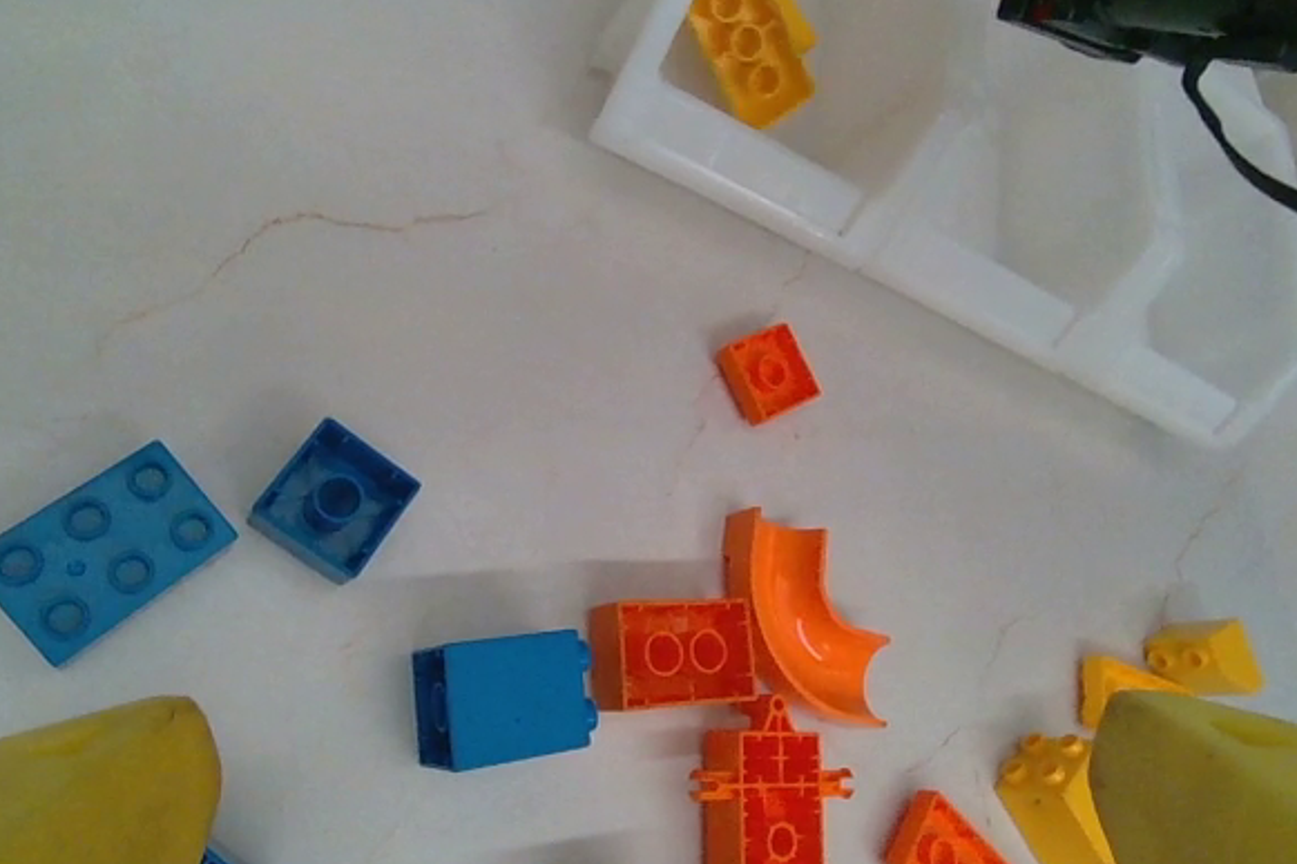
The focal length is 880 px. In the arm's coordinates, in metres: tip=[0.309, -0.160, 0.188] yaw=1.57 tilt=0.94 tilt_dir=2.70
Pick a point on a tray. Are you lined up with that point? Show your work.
Tray: pixel (726, 177)
Going straight down, the gripper lands at: (329, 746)
Offset right in the image ≈ 0.114 m
Offset up in the image ≈ 0.199 m
Image right, in the arm's axes = (cos(yaw), sin(yaw)) = (cos(1.57), sin(1.57)) = (0.001, 1.000)
Image up, in the arm's axes = (-sin(yaw), cos(yaw)) = (-1.000, 0.001)
Move = offset right × image right + offset up × image up = 0.114 × (0.001, 1.000) + 0.199 × (-1.000, 0.001) = (-0.199, 0.114) m
New position = tip + move = (0.309, -0.160) + (-0.199, 0.114) = (0.110, -0.046) m
Distance to move = √((-0.199)² + 0.114²) = 0.229 m
Lined up (within 0.02 m)? 0.229 ≥ 0.02, so no
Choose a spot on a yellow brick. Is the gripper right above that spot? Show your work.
Yellow brick: pixel (748, 32)
Going straight down, the gripper lands at: (329, 746)
Offset right in the image ≈ 0.122 m
Offset up in the image ≈ 0.264 m
Image right, in the arm's axes = (cos(yaw), sin(yaw)) = (cos(1.57), sin(1.57)) = (0.001, 1.000)
Image up, in the arm's axes = (-sin(yaw), cos(yaw)) = (-1.000, 0.001)
Move = offset right × image right + offset up × image up = 0.122 × (0.001, 1.000) + 0.264 × (-1.000, 0.001) = (-0.264, 0.122) m
New position = tip + move = (0.309, -0.160) + (-0.264, 0.122) = (0.045, -0.038) m
Distance to move = √((-0.264)² + 0.122²) = 0.291 m
Lined up (within 0.02 m)? 0.291 ≥ 0.02, so no
